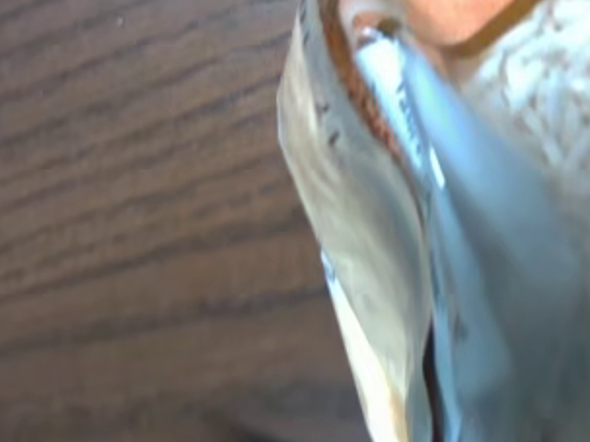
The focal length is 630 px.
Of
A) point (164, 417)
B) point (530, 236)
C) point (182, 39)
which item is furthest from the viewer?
point (164, 417)

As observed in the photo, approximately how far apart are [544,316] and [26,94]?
92 mm

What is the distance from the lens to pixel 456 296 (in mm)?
58

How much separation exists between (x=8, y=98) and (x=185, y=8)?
0.035 metres

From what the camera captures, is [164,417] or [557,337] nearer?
[557,337]

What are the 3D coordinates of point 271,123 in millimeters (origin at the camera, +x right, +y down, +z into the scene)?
(-3, -16, 107)

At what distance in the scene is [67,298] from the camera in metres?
0.127

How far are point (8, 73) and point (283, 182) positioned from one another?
4.8cm

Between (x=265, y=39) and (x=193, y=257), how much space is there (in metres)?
0.040

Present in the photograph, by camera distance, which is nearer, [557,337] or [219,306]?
[557,337]

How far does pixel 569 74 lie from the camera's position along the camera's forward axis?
0.060 metres

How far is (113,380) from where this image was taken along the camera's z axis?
130mm

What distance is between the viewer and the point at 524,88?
0.198 feet

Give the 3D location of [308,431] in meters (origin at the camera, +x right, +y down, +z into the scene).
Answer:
(0.003, 0.041, 0.123)

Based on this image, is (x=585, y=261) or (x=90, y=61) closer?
(x=585, y=261)

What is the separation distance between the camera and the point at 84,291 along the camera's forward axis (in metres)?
0.125

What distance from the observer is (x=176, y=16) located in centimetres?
10.6

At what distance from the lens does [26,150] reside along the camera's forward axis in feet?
0.392

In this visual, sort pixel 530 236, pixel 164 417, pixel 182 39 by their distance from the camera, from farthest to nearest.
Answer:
1. pixel 164 417
2. pixel 182 39
3. pixel 530 236

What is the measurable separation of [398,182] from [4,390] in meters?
0.108

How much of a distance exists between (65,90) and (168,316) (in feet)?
0.138

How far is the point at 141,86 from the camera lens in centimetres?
11.1

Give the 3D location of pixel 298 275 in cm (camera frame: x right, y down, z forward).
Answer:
(0.1, 1.0, 11.4)
